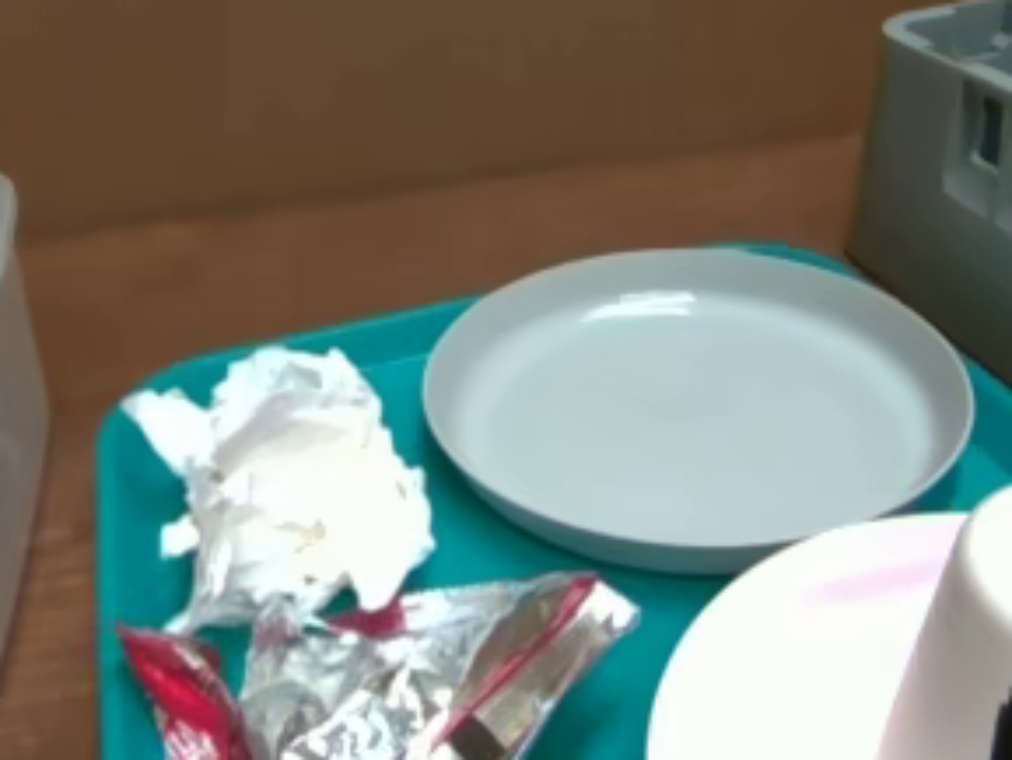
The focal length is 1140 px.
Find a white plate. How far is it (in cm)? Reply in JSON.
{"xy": [698, 404], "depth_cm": 41.9}
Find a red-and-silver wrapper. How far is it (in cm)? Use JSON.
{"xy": [400, 702], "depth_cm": 27.4}
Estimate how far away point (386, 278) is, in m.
0.538
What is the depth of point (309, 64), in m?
0.590
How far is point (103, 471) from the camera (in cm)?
40.1
